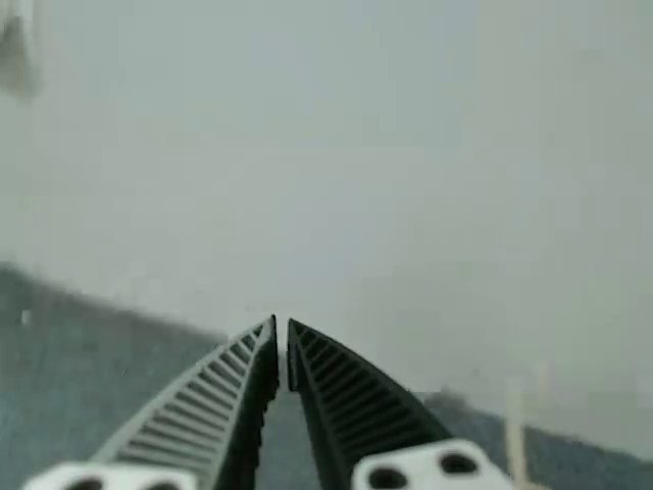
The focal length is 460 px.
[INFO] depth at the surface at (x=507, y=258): 392 mm
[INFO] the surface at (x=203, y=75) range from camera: 399 mm
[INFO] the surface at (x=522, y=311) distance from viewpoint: 409 mm
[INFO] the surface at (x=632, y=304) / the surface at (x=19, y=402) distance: 528 mm
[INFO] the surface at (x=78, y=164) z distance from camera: 475 mm
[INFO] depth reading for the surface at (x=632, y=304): 379 mm
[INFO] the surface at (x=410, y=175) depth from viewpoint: 385 mm
